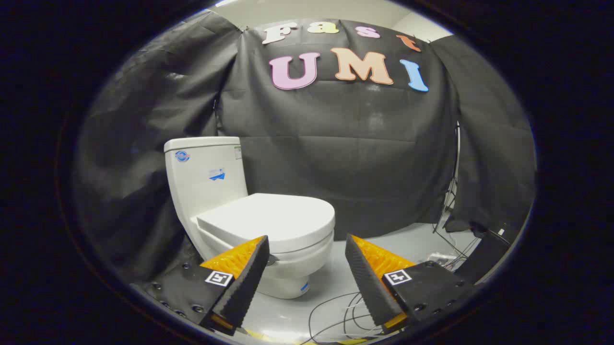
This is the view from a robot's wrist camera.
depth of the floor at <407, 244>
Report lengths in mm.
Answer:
The floor at <407, 244> sits about 724 millimeters away.
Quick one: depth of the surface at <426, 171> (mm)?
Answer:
Somewhere near 703 millimeters.
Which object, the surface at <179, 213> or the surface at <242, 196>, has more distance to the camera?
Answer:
The surface at <242, 196> is deeper.
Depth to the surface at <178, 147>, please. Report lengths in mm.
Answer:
About 368 millimeters.
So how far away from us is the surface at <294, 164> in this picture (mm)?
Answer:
The camera is 756 millimeters from the surface at <294, 164>.
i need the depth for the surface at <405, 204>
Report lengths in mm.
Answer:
Approximately 773 millimeters.
